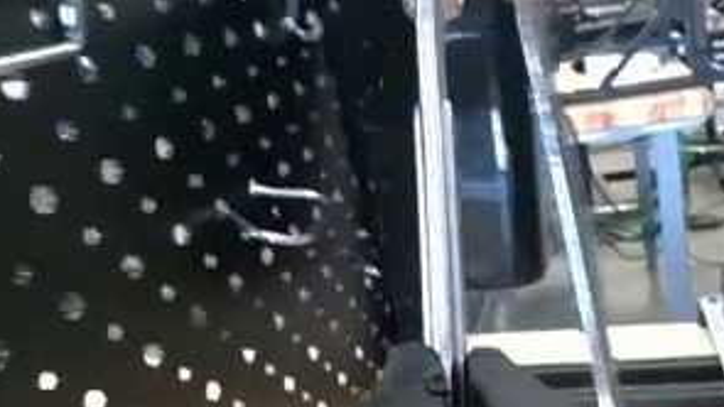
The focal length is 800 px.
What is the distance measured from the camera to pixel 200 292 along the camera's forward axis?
23.9 centimetres

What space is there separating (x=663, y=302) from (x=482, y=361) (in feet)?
8.864

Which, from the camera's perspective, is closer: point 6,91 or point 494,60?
point 6,91

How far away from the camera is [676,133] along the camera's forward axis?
6.239ft

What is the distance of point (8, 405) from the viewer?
0.164 metres

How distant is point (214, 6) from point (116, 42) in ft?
0.192

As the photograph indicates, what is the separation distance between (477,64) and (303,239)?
0.312ft

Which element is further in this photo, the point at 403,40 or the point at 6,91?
the point at 403,40

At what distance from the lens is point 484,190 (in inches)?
11.70

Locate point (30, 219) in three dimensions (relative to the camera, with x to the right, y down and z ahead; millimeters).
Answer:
(-72, 4, 174)

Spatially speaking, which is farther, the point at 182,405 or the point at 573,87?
the point at 573,87

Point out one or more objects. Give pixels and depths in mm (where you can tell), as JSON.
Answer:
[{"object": "thin silver wrench", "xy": [440, 170]}, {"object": "metal hook", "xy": [18, 1], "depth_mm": 173}]

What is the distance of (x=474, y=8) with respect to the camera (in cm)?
27.9

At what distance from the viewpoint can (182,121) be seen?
23.5cm

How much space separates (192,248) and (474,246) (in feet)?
0.381

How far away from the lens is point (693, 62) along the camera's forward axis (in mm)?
2070

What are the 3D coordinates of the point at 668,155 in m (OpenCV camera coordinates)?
(0.751, -0.116, 1.927)

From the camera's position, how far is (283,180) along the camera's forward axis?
0.987 ft
